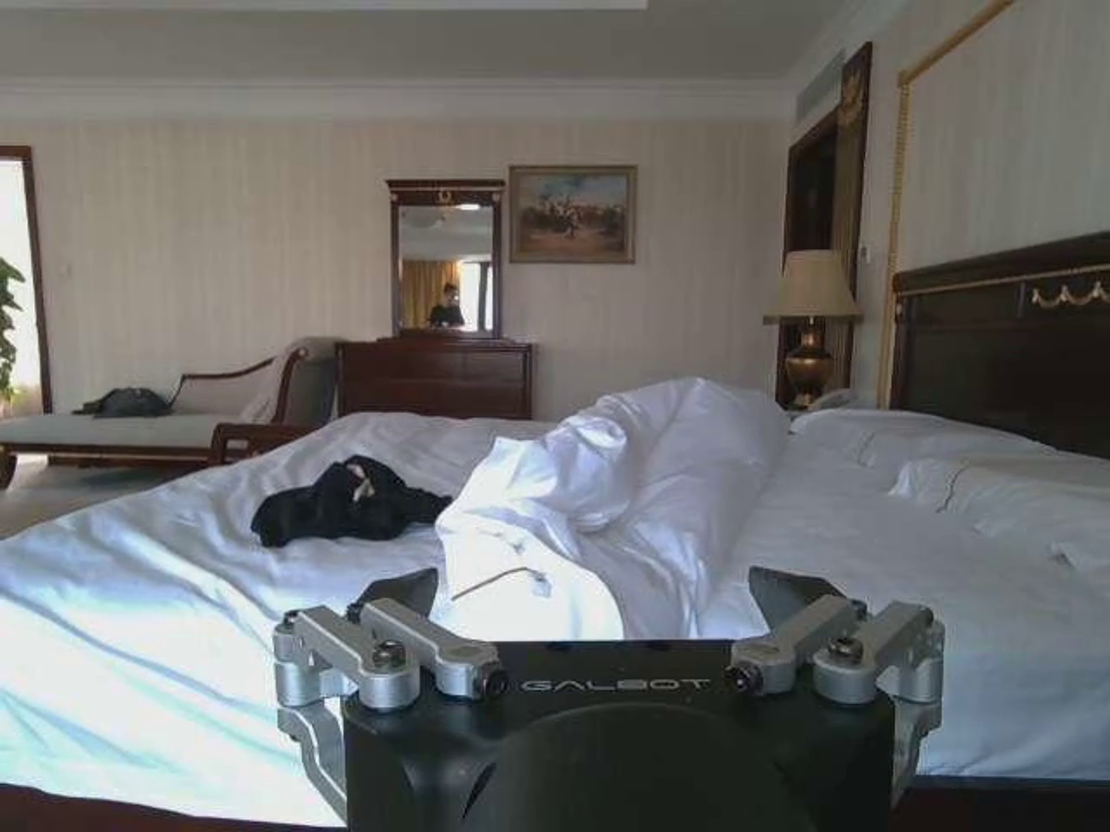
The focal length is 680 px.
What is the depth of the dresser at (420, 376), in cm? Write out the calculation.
True size ~ 114.5 cm
Edge pixels: (338, 375), (530, 379)
Size in pixels = sqrt((530 - 338)**2 + (379 - 375)**2) = 192 px
Depth = focal length * true size / size in pixels = 680 * 114.5 / 192 = 405.5 cm
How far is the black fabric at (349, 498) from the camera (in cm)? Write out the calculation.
True size ~ 30.5 cm
Edge pixels: (263, 503), (434, 494)
Size in pixels = sqrt((434 - 263)**2 + (503 - 494)**2) = 171 px
Depth = focal length * true size / size in pixels = 680 * 30.5 / 171 = 121.3 cm
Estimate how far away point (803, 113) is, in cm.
400.9
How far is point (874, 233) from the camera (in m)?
2.988
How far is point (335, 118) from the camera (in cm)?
433.3
